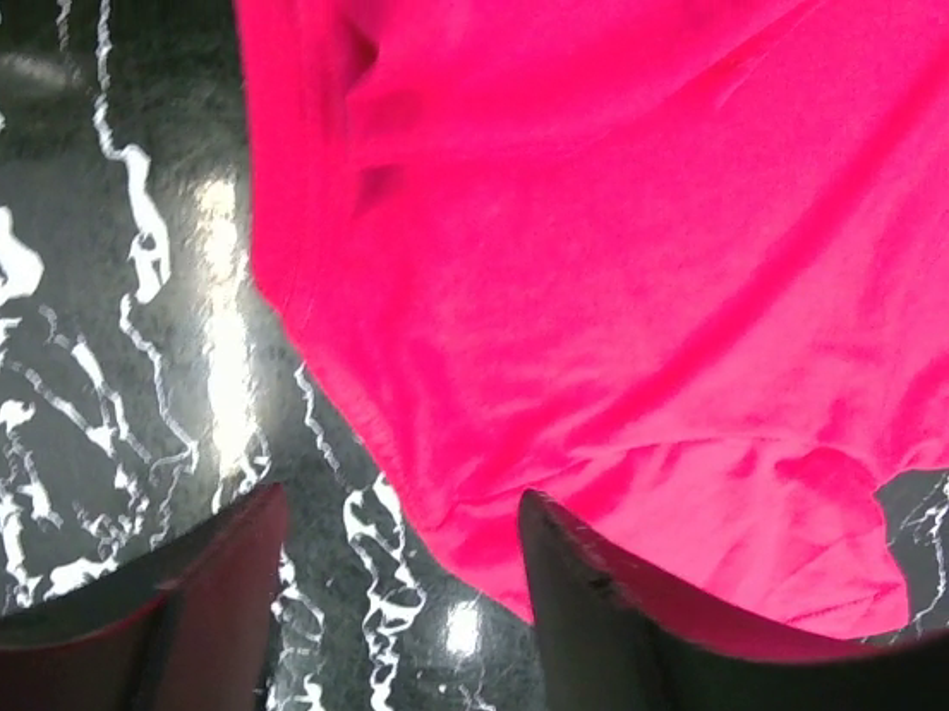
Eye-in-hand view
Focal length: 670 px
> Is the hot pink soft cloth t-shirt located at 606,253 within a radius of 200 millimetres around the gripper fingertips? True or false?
True.
